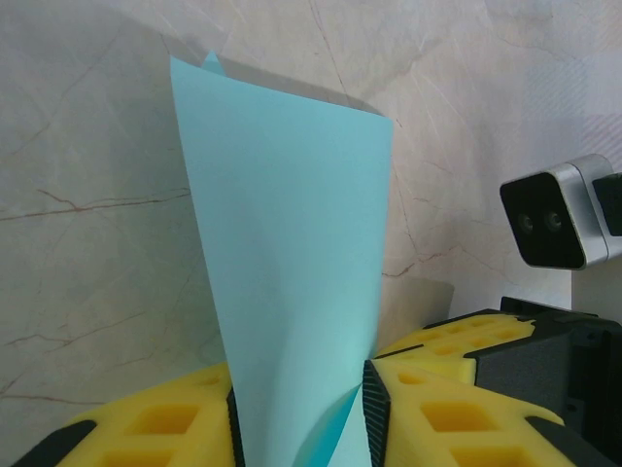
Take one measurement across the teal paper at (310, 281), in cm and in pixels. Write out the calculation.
True span ≈ 10.5 cm
Edge pixels: (280, 93), (336, 443)
Span in the image = sqrt((336 - 280)^2 + (443 - 93)^2) = 354 px
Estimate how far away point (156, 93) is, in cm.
9.0
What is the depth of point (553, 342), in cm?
12.8
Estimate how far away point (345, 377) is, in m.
0.123
